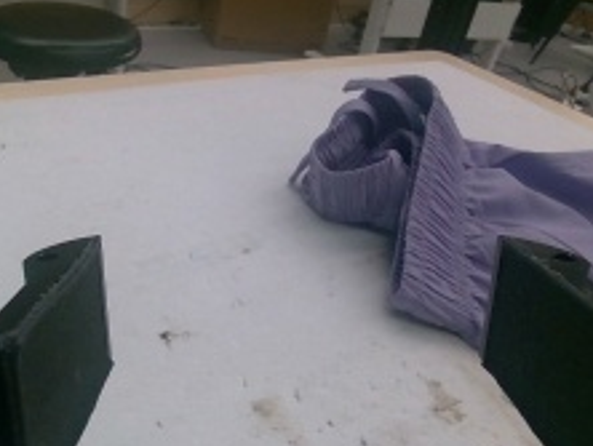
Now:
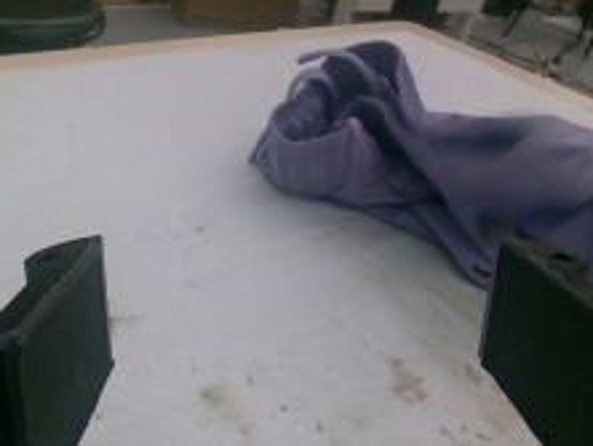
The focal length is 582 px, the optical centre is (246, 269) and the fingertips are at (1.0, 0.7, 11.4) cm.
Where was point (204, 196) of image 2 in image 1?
[249, 219]
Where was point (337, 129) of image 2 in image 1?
[377, 160]
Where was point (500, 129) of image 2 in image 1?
[541, 162]
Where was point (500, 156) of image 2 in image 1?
[536, 189]
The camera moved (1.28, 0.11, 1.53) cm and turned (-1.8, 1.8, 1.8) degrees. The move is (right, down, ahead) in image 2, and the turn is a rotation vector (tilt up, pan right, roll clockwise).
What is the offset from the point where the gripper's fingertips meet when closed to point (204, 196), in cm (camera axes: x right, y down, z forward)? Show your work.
Match in image 1: (249, 219)
Lens distortion: small
With the camera's turn undone = (249, 219) rotated by (1.8, -1.8, -1.8) degrees = (229, 201)
Disparity in x = 229 - 204 = 25 px
Pixels from centre = 229 - 246 = -17 px
Depth = (focal length * move right - pixels from centre * move ahead) / disparity = (582 * 1.28 - (-17) * 1.53) / 25 = (744.96 - (-26.01)) / 25 = 770.97 / 25 = 30.8 cm
Right of the camera = (x - centre x) * depth / focal length = (204 - 246) * 30.8 / 582 = -2.2 cm
Down from the camera = (y - centre y) * depth / focal length = (196 - 269) * 30.8 / 582 = -3.9 cm
Offset = (right, down, depth) - fingertips = (-2.2, -3.9, 30.8) - (1.0, 0.7, 11.4) = (-3.2, -4.6, 19.4) cm
If I closed now, would that point be between the fingertips? no
